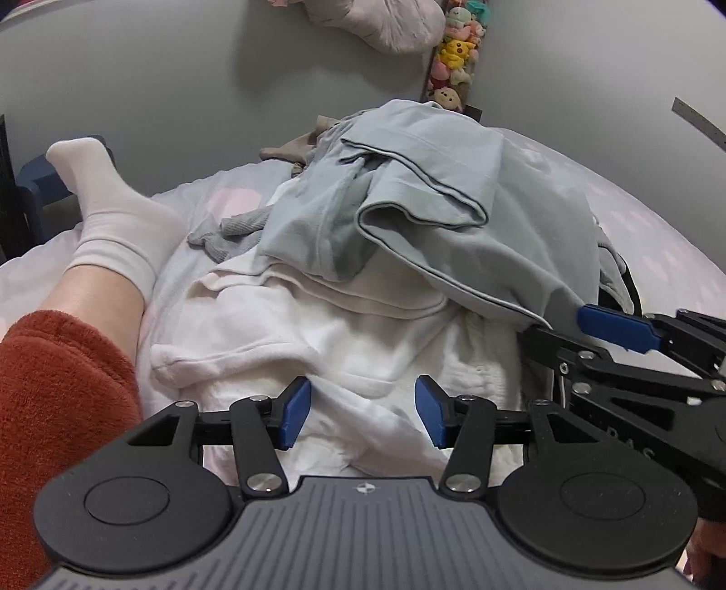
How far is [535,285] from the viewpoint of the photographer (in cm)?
18.5

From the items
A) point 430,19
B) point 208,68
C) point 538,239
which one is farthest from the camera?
point 430,19

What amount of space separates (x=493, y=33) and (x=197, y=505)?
226.0 centimetres

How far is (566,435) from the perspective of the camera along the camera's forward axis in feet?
0.255

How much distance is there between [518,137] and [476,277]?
106.5 cm

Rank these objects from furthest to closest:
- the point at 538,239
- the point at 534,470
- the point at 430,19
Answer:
the point at 430,19 → the point at 538,239 → the point at 534,470

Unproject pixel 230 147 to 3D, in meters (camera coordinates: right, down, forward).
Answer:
(-0.510, -0.590, 1.109)

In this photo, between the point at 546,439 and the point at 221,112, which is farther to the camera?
the point at 221,112

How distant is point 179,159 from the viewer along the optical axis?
977 mm

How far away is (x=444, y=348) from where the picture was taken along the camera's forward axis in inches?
7.52

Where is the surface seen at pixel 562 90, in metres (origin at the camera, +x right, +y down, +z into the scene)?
(1.091, -1.183, 1.362)

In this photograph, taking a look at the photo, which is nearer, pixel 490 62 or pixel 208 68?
pixel 208 68

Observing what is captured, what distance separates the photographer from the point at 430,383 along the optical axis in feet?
0.433

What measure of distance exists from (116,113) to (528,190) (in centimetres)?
109.9

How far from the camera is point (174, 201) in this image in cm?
35.1

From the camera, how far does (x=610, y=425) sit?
0.264ft

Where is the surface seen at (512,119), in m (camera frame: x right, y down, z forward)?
(0.869, -1.087, 1.652)

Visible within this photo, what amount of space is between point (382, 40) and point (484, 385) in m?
1.553

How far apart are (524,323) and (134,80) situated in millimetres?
1142

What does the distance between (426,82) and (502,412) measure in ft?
7.031

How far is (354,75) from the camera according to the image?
4.313 ft

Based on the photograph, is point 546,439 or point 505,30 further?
point 505,30

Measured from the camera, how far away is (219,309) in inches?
8.13
